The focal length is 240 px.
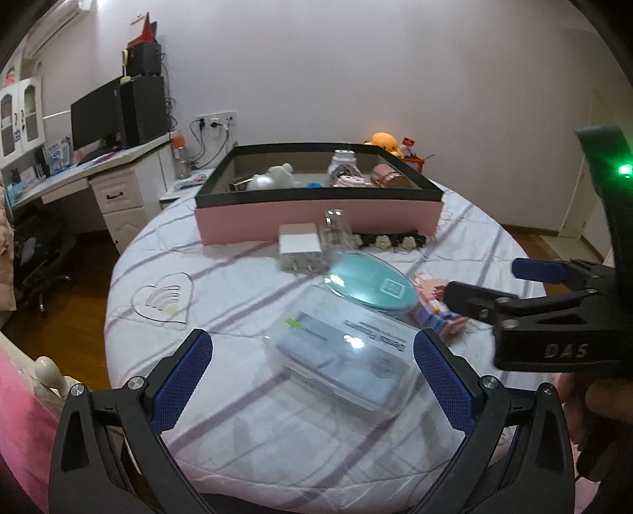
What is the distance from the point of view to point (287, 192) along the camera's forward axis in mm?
234

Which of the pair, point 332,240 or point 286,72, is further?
point 286,72

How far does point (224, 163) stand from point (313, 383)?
33.5 centimetres

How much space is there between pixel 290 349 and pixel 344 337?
3.1 cm

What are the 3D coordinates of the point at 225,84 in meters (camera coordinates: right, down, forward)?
(-0.476, -0.986, 1.044)

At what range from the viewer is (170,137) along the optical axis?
3.516ft

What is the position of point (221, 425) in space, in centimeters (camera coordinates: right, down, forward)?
(-5.2, 9.7, 11.2)

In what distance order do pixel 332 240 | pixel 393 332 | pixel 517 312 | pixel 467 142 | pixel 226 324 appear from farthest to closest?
pixel 467 142, pixel 332 240, pixel 226 324, pixel 393 332, pixel 517 312

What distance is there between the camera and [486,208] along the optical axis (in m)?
1.629

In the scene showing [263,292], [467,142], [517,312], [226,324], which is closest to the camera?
[517,312]

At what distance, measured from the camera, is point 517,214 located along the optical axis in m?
1.671

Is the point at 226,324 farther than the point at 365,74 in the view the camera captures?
No

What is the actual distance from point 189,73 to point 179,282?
1.439 m

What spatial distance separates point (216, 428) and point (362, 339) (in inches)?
4.06

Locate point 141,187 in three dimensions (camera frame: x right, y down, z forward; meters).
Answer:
(-0.768, -0.335, 0.879)

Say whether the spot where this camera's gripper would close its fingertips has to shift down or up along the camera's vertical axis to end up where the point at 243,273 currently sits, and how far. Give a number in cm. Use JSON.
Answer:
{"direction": "up", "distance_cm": 2.3}

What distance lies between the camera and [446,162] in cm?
140.0

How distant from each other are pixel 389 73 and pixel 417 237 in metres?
1.361

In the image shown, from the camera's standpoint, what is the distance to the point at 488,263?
0.234 meters

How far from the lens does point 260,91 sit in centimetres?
109.6

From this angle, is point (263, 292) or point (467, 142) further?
point (467, 142)

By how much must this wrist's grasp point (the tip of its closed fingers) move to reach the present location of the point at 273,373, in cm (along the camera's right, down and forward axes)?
(-2.3, 3.7, 1.3)

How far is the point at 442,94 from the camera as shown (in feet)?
3.627

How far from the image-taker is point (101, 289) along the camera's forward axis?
1.115 metres

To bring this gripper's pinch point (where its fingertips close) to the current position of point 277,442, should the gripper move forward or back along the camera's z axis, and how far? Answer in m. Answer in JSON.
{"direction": "back", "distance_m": 0.023}

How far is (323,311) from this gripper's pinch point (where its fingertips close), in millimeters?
19

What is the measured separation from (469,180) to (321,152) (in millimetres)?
1627
